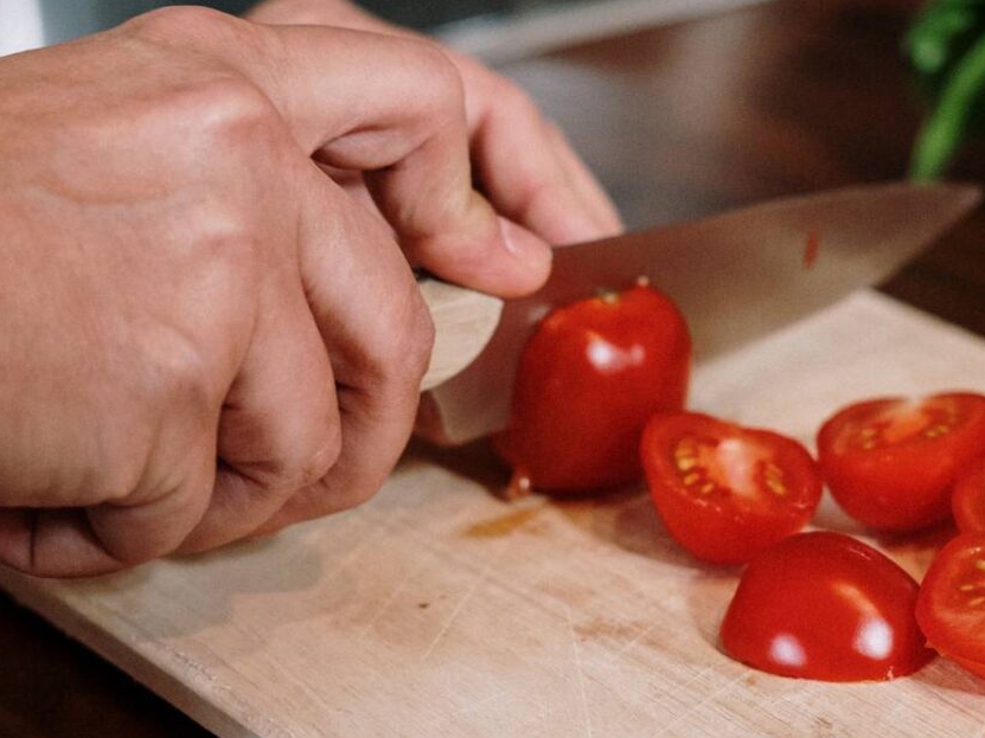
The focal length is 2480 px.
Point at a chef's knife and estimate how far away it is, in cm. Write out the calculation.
Position in the image: (712, 280)
Edge pixels: (421, 402), (977, 188)
Size in pixels = sqrt((977 - 421)**2 + (402 - 188)**2) = 596 px
Real size ~ 14.2 cm
Depth = focal length * real size / size in pixels = 2480 * 14.2 / 596 = 59.1 cm
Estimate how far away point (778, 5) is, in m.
0.886
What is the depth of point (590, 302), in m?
0.557
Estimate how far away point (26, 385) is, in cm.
43.1
